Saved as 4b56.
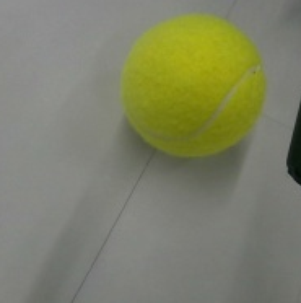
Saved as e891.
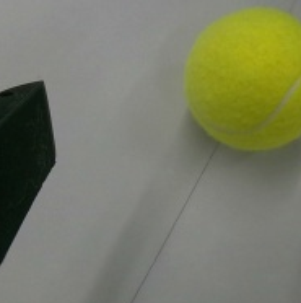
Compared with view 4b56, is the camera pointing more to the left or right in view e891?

left

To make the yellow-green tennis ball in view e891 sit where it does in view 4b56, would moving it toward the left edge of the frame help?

yes

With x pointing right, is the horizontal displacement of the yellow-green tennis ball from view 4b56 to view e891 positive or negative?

positive

